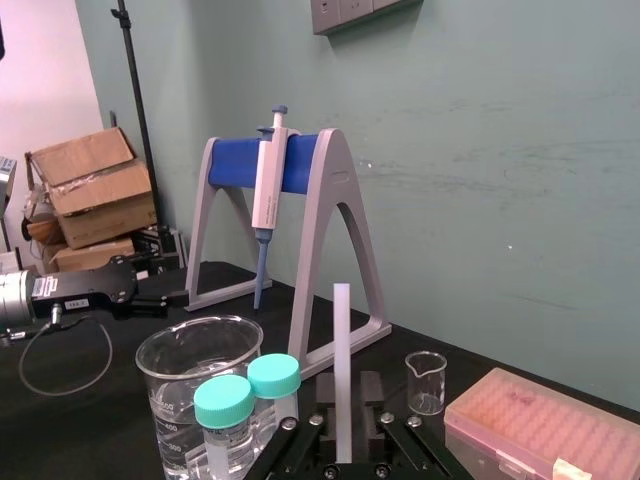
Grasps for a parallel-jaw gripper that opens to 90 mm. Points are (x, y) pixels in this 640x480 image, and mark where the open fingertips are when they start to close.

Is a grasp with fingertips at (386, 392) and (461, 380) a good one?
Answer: Yes

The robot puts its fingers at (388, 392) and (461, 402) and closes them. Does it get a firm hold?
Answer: Yes

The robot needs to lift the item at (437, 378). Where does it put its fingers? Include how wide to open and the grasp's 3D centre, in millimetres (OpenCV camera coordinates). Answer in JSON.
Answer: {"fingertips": [[395, 384], [457, 390]], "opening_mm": 60, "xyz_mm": [101, 140, 388]}

